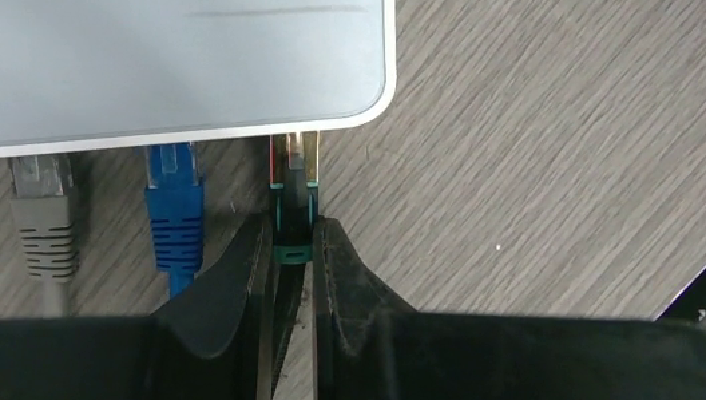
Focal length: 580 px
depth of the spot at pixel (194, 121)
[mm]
around 121 millimetres

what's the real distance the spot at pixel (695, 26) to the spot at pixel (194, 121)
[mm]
around 135 millimetres

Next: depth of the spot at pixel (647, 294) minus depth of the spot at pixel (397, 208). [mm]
around 25 millimetres

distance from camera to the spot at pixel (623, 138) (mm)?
around 165 millimetres

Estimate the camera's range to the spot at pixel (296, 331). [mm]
around 163 millimetres

